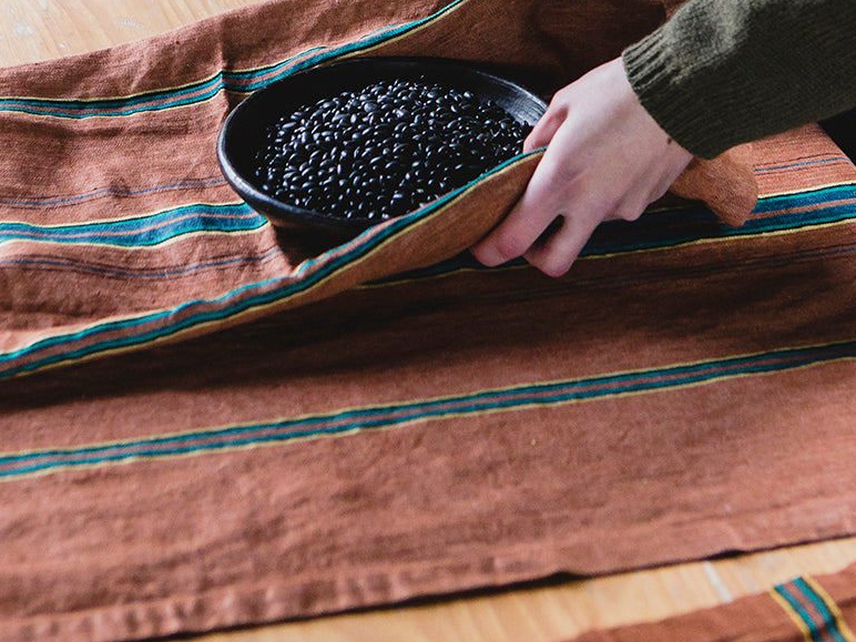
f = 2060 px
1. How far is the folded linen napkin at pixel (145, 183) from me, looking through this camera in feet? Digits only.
4.2
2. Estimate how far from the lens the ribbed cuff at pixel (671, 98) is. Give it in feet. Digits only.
3.8
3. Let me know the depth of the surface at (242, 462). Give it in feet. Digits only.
3.7
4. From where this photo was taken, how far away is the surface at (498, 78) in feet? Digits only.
4.3
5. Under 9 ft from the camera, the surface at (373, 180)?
yep
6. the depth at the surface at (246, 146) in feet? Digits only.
4.2
